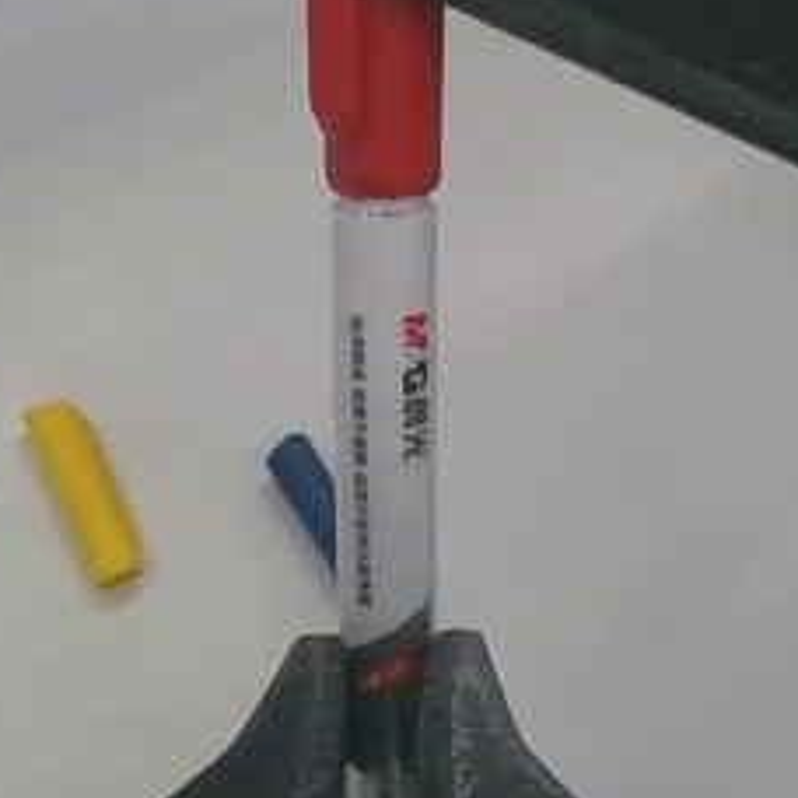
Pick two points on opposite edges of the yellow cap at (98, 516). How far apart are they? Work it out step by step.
Real size ≈ 4.1 cm
Edges: (50, 404), (124, 577)
Size in the image = √((124 − 50)² + (577 − 404)²) = 188 px
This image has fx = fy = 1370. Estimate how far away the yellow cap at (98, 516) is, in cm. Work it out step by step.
Distance = focal length × real size ÷ size in the image = 1370 × 4.1 ÷ 188 = 29.9 cm
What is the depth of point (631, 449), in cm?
37.0
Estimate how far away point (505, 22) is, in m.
0.12
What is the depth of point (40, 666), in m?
0.28
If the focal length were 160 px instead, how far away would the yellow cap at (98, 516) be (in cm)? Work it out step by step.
Distance = focal length × real size ÷ size in the image = 160 × 4.1 ÷ 188 = 3.5 cm
